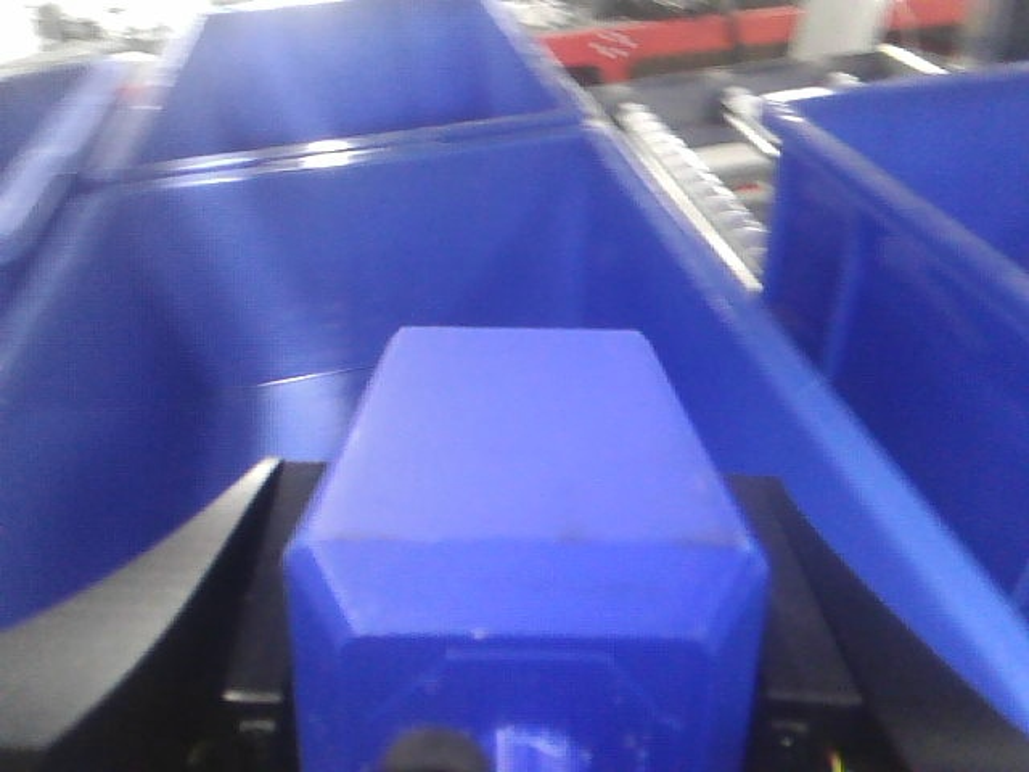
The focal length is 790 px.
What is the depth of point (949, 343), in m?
0.421
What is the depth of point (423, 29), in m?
0.903
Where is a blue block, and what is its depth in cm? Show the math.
Position in the image: (526, 566)
Edges: (290, 550), (758, 550)
Span in the image = 758 - 290 = 468 px
Physical span ≈ 4.3 cm
Depth = focal length × physical span / span in the image = 790 × 4.3 / 468 = 7.3 cm
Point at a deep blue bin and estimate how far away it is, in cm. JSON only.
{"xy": [897, 280], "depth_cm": 45.1}
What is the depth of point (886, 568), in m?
0.261
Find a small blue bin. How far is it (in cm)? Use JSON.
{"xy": [351, 73], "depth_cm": 91.4}
